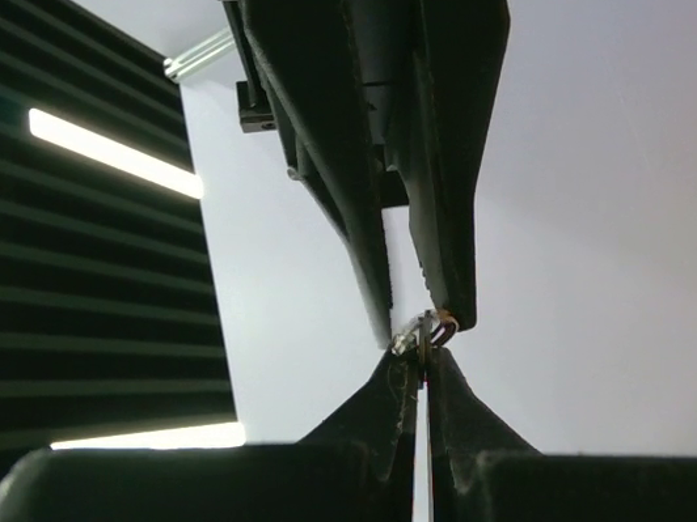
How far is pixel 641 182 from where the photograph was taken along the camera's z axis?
2.198ft

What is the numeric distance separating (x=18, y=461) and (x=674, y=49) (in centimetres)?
183.0

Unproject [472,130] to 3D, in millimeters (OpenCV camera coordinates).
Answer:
(27, -28, 121)

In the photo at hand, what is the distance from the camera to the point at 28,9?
88.45 inches

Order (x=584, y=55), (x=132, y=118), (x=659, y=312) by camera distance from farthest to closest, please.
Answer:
(x=132, y=118)
(x=584, y=55)
(x=659, y=312)

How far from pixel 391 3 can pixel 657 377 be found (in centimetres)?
63.3

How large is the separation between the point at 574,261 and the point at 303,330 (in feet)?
1.362

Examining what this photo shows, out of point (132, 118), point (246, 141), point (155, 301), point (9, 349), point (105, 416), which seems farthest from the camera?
point (132, 118)

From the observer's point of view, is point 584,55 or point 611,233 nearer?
point 611,233

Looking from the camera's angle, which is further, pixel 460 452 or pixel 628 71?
pixel 628 71

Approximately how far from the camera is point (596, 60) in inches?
28.63

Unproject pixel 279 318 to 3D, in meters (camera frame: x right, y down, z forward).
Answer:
(-0.104, 0.091, 0.906)

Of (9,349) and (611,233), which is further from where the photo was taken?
(9,349)

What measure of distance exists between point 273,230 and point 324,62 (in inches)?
32.64

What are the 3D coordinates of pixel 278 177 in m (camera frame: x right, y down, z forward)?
(-0.110, -0.136, 0.959)

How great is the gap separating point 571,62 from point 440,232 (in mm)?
737

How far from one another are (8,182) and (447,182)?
2107 mm

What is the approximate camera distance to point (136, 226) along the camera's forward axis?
2.308 meters

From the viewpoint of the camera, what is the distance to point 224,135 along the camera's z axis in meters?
1.034

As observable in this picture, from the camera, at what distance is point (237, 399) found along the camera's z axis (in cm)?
91.8

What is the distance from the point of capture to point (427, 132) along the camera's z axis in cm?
12.4

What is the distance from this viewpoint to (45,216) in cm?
198.5

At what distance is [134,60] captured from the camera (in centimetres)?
264.3
